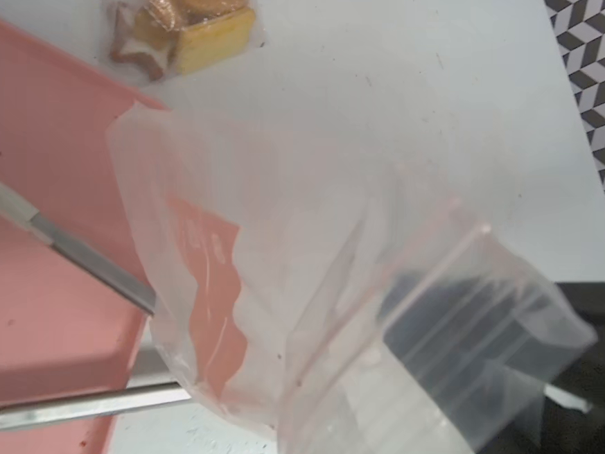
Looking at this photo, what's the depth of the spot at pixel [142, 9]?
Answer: Close to 27.8 cm.
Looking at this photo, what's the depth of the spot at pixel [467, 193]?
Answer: Close to 45.2 cm.
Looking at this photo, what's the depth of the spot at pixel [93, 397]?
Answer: Close to 23.4 cm.
